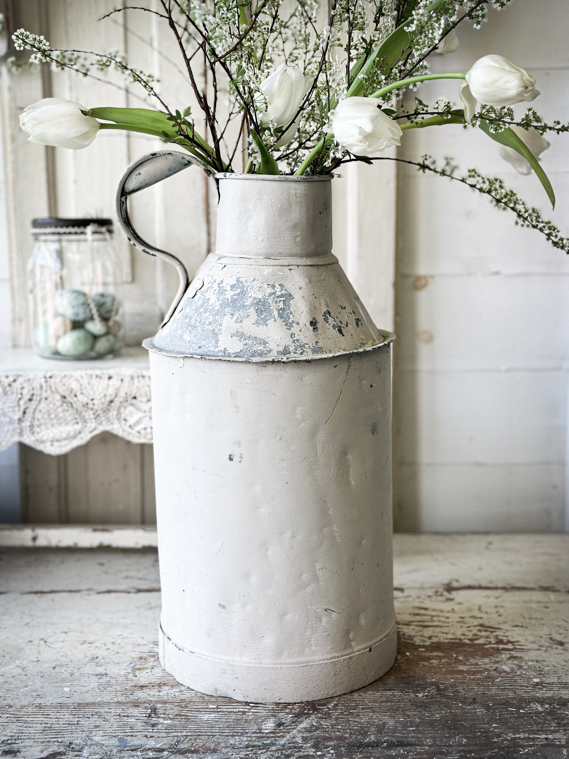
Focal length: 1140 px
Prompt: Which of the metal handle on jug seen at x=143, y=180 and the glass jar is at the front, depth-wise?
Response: metal handle on jug

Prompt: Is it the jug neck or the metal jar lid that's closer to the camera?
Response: jug neck

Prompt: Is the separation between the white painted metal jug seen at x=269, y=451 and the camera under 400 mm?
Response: no

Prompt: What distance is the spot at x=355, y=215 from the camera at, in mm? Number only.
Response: 1214

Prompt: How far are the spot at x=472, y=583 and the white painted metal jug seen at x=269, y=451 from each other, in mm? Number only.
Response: 360

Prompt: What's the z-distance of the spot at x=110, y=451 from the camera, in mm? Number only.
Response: 1309

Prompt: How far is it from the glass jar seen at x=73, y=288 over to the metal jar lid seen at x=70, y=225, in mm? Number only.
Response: 74

